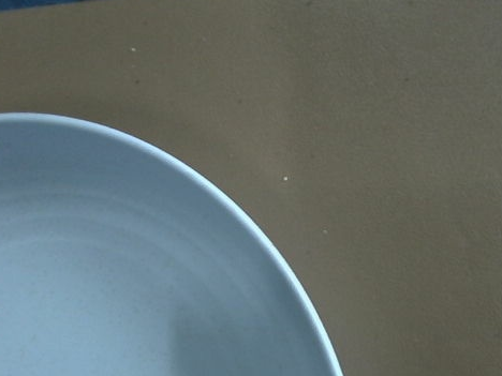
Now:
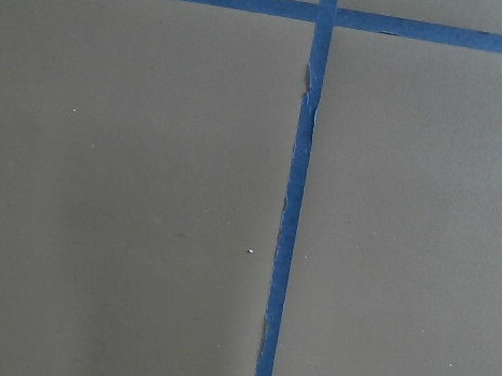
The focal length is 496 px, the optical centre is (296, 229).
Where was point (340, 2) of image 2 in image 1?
out of view
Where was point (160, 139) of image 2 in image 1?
[447, 199]
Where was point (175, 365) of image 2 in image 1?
out of view
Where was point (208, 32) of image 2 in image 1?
out of view
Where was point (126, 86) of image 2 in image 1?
[370, 120]
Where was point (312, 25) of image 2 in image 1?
out of view
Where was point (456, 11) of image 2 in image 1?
out of view
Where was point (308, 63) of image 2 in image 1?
out of view
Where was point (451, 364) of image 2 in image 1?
out of view
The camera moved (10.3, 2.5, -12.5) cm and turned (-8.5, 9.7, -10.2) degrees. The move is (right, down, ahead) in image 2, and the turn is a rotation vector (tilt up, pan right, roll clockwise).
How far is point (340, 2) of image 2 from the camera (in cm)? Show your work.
Same point in image 1: out of view, so can't triangulate
Depth: about 27.8 cm
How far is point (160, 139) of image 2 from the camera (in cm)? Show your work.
Same point in image 1: (447, 199)
Lens distortion: small
Without the rotation = (447, 199) rotated by (8.5, -9.7, 10.2) degrees = (370, 146)
Parallax in x = 370 - 160 = 210 px
Pixels from centre = 370 - 296 = 74 px
Depth = (focal length * move right - pixels from centre * move ahead) / parallax = (496 * 10.3 - 74 * (-12.5)) / 210 = (5108.8 - (-925)) / 210 = 6033.8 / 210 = 28.7 cm
